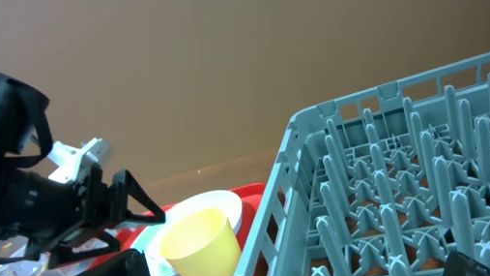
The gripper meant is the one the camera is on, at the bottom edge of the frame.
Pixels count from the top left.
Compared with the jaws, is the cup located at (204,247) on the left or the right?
left
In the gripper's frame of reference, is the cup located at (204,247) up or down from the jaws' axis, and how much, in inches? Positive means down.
5.4
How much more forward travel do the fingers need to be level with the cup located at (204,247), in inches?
6.3
